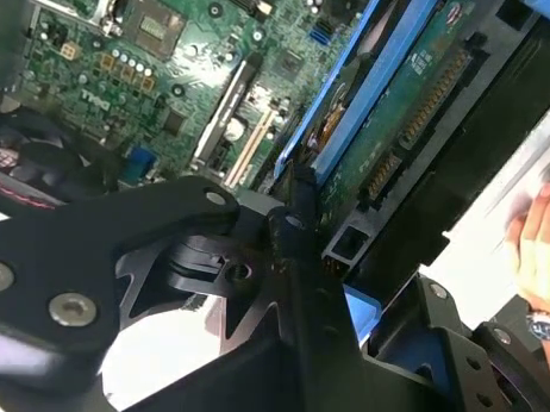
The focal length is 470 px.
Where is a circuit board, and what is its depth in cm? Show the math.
Location: (405, 126)
Endpoints: (329, 228), (473, 3)
Apparent size = sqrt((473 - 329)^2 + (228 - 3)^2) = 267 px
Actual size ≈ 6.3 cm
Distance from the camera = focal length * actual size / apparent size = 470 * 6.3 / 267 = 11.1 cm
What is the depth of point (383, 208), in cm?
11.9
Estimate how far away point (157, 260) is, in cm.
9.9
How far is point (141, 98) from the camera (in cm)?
41.7
